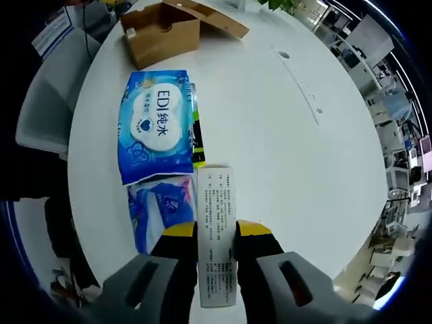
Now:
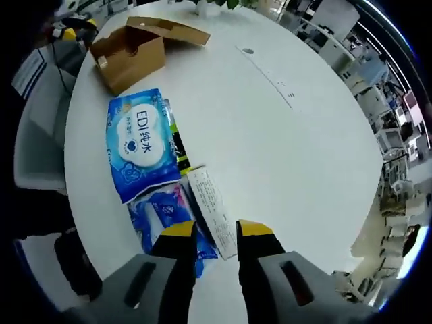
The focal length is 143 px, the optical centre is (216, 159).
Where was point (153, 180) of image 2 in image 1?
[162, 168]
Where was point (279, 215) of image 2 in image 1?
[282, 230]
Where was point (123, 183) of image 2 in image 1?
[128, 163]
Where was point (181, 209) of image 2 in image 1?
[187, 207]
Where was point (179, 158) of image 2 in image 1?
[194, 150]
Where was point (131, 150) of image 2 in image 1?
[144, 129]
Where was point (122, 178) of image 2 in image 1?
[128, 157]
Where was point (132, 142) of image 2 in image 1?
[147, 121]
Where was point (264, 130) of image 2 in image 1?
[286, 140]
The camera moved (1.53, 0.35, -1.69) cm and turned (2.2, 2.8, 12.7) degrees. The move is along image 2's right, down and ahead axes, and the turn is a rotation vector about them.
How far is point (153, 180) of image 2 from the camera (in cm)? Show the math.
Same point in image 1: (162, 168)
Lens distortion: too large to triangulate
Depth by eye ~ 18.0 cm
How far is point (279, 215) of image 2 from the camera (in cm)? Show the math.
Same point in image 1: (282, 230)
Lens distortion: too large to triangulate
Depth by eye ~ 22.5 cm
